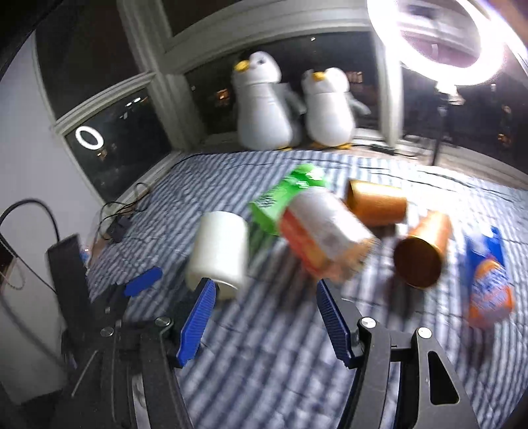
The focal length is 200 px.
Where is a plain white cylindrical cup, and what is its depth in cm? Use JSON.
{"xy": [218, 256], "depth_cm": 22.3}
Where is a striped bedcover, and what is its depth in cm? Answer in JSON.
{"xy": [266, 367], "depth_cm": 17.8}
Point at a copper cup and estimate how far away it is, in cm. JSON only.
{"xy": [418, 256], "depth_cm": 19.6}
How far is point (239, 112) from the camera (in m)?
0.49
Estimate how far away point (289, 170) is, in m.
0.41
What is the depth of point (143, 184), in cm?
61.4
